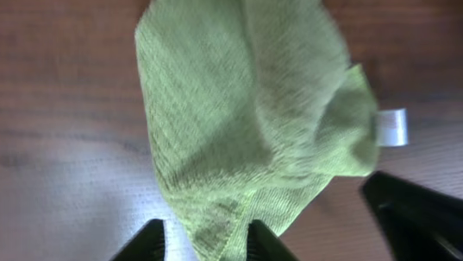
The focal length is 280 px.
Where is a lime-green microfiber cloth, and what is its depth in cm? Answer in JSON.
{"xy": [236, 37], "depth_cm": 17.3}
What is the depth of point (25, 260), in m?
0.206
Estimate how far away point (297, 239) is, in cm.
23.3
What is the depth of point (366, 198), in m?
0.163
